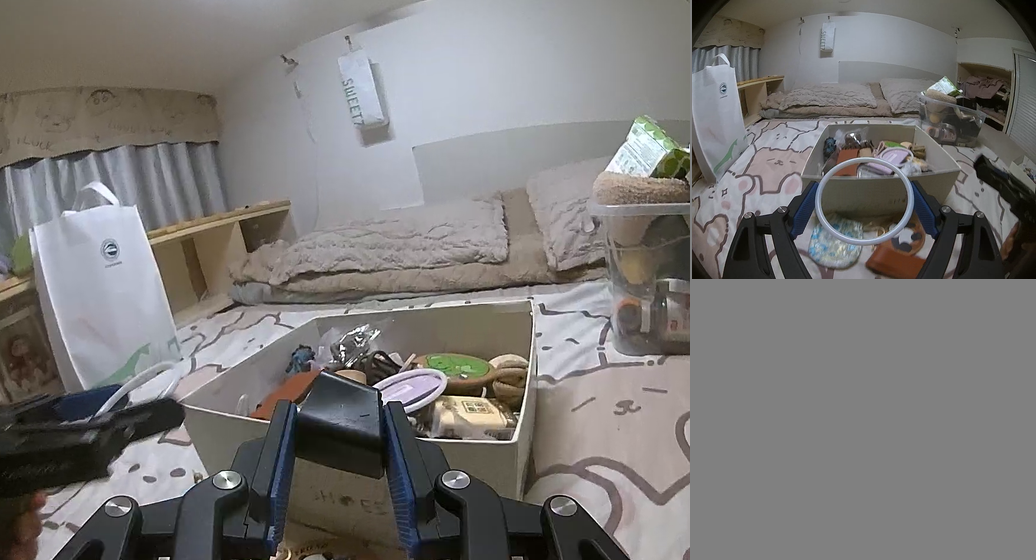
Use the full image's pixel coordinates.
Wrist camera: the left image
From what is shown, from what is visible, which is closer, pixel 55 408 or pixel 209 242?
pixel 55 408

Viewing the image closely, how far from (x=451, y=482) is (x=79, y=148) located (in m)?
1.381

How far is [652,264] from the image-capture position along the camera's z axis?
0.356 meters

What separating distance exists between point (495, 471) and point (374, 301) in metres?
0.781

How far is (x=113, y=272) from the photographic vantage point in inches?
23.39

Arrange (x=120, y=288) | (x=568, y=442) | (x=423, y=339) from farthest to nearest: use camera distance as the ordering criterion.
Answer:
(x=120, y=288), (x=423, y=339), (x=568, y=442)

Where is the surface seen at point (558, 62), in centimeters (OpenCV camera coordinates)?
(72.3, -76.9, 92.7)

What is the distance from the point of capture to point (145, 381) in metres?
0.633

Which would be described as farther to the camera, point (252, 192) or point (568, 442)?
point (252, 192)

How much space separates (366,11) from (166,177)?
3.301 feet

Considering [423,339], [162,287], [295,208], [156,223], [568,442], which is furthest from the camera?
[295,208]

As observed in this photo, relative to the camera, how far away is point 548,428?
308mm

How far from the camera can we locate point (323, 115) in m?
1.348

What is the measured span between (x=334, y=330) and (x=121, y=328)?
425 millimetres

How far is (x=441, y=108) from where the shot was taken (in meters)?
1.160

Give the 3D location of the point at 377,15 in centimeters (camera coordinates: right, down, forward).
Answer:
(12.6, -102.1, 112.6)

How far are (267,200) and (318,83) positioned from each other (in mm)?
562

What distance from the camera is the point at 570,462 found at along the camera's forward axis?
0.250 meters

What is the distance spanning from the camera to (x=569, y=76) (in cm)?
92.7

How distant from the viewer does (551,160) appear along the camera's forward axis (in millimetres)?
1037

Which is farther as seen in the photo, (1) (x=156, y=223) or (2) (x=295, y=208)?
(2) (x=295, y=208)

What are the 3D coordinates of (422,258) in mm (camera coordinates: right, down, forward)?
(194, -55, 910)

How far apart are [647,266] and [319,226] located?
49.60 inches
